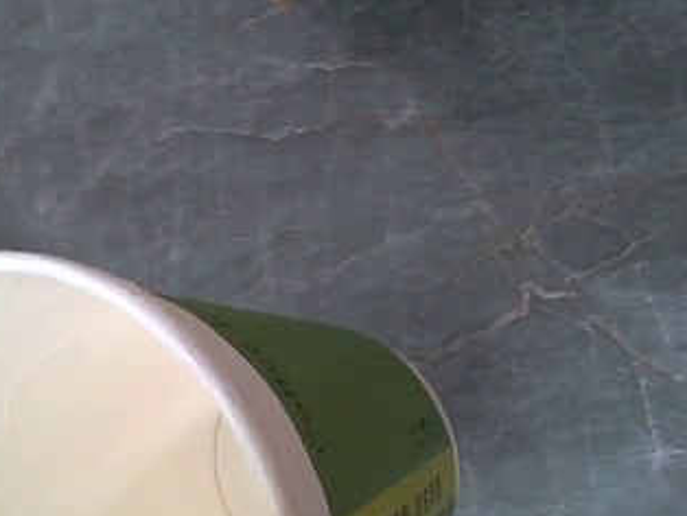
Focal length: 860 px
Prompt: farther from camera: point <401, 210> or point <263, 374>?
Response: point <401, 210>

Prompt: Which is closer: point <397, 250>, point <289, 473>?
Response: point <289, 473>

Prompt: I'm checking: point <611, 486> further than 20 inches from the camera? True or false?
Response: false

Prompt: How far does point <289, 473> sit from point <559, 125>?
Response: 6.7 inches

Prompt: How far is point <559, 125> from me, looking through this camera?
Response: 9.4 inches

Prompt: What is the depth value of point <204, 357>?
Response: 3.8 inches

